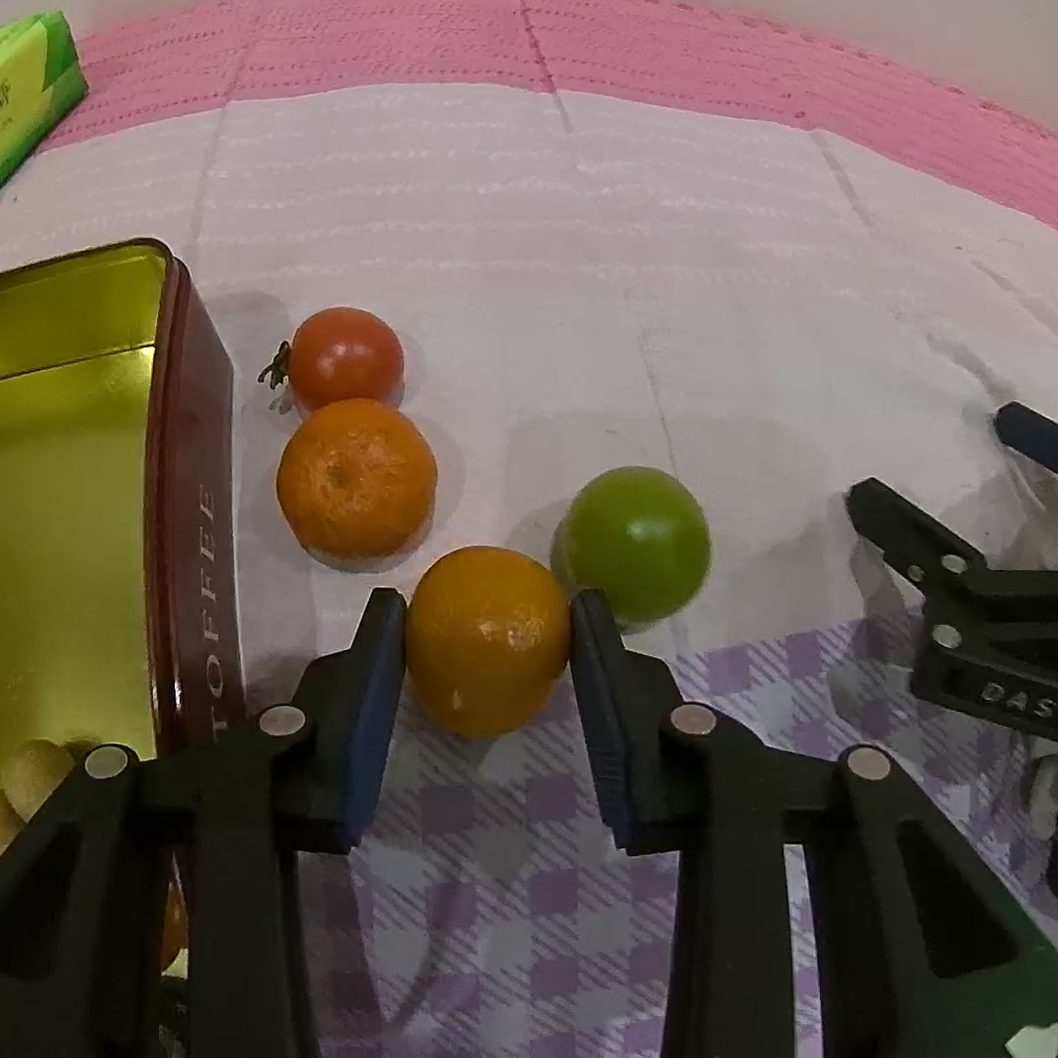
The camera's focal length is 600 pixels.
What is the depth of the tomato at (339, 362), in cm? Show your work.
Physical size ≈ 3.0 cm
Opposite edges: (295, 333), (391, 396)
Size in pixels = sqrt((391 - 295)^2 + (396 - 333)^2) = 115 px
Distance = focal length * physical size / size in pixels = 600 * 3.0 / 115 = 15.7 cm
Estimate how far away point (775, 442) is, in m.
0.173
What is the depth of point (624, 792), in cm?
6.7
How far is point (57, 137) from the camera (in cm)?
22.4
